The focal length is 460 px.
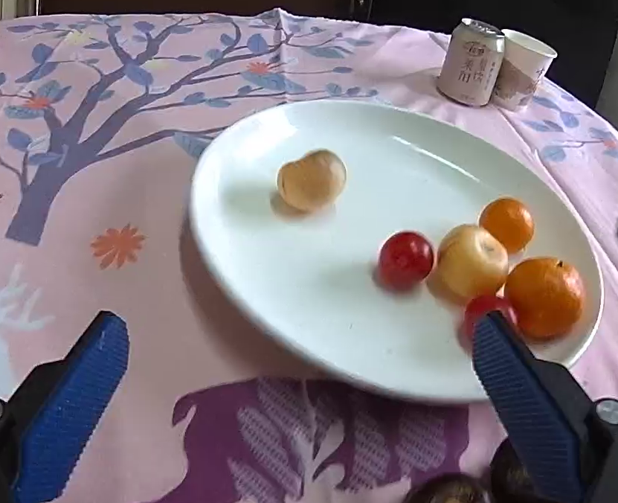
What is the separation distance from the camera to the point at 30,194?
25.7 centimetres

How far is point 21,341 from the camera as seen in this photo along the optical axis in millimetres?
186

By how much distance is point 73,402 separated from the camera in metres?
0.08

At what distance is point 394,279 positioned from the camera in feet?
0.79

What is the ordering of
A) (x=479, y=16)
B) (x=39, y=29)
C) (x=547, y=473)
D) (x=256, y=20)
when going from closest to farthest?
1. (x=547, y=473)
2. (x=39, y=29)
3. (x=256, y=20)
4. (x=479, y=16)

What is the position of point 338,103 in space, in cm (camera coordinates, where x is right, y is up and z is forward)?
(2.3, 11.5, 34.2)

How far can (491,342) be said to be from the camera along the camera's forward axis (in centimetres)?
10.7

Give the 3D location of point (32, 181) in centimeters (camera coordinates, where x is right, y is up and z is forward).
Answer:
(-18.7, 4.3, 26.7)

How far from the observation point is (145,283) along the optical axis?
0.751ft

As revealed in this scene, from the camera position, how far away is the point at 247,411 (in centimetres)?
19.1

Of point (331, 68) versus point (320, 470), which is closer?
point (320, 470)

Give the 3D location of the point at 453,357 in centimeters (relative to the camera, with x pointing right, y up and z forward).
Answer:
(7.2, -5.5, 21.9)

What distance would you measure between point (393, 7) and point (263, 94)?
2.823ft

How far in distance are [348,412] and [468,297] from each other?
0.09 meters

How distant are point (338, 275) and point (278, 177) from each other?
7.3 cm

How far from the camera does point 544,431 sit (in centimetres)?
7.8

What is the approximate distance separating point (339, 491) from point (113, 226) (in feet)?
0.62

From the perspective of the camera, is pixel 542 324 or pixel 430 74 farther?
pixel 430 74

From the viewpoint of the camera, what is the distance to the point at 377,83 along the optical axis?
1.542 ft

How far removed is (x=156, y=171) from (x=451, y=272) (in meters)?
0.20

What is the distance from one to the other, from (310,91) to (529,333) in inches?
12.30

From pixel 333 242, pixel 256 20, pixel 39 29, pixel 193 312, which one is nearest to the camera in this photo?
pixel 193 312
